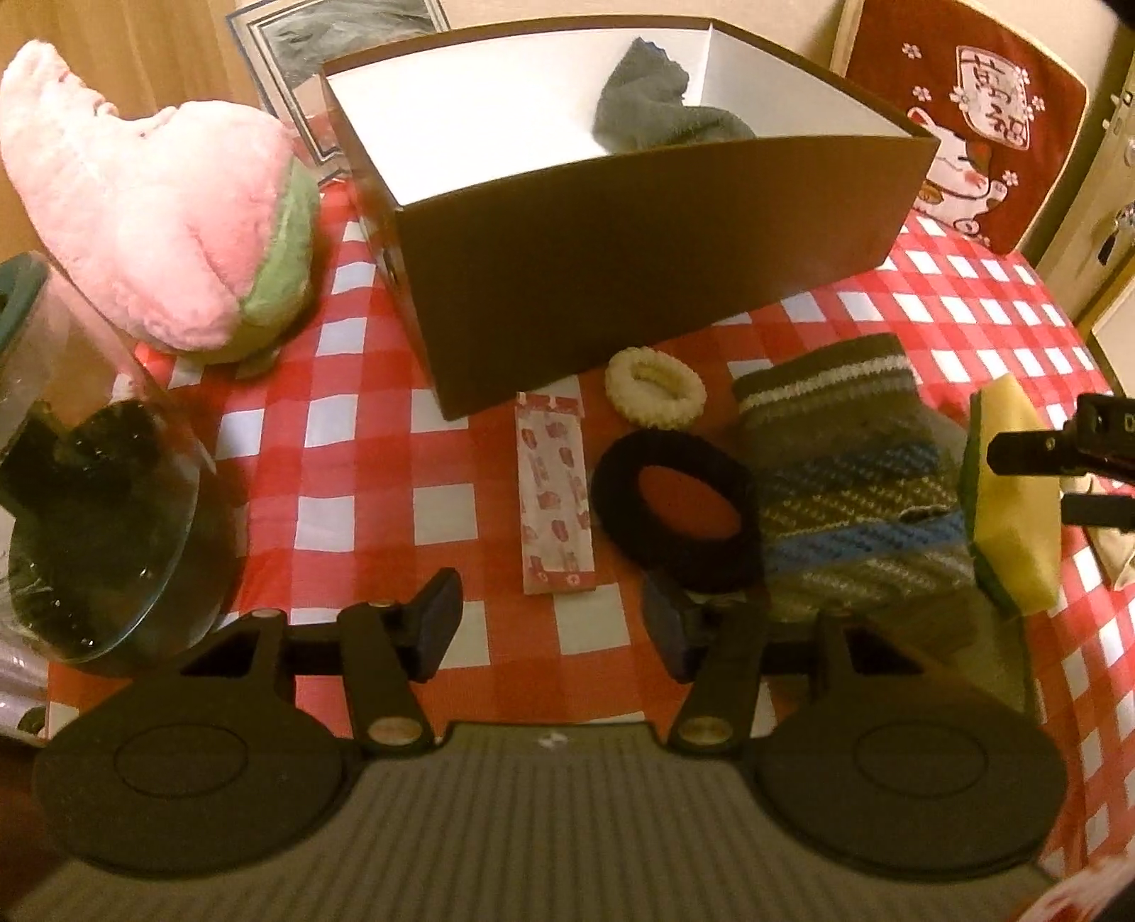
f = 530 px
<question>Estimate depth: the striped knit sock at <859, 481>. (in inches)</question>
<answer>7.3 inches</answer>
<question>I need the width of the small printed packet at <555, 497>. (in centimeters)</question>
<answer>3.0 centimeters</answer>
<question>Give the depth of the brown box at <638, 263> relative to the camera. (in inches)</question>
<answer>8.6 inches</answer>
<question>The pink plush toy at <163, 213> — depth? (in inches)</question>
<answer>6.5 inches</answer>
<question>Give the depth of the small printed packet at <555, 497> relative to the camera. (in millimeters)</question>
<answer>222 millimeters</answer>
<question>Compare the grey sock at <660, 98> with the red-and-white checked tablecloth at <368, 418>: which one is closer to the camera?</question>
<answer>the red-and-white checked tablecloth</answer>
